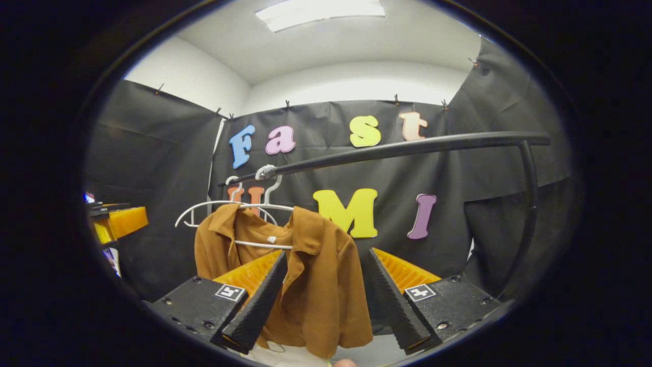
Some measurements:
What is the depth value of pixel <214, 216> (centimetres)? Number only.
29.3
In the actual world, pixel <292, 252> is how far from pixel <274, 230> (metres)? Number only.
0.110
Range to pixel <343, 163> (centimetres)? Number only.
22.2
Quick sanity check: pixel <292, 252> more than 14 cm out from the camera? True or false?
true
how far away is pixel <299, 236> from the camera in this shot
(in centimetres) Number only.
28.6
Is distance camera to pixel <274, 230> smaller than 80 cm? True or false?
true
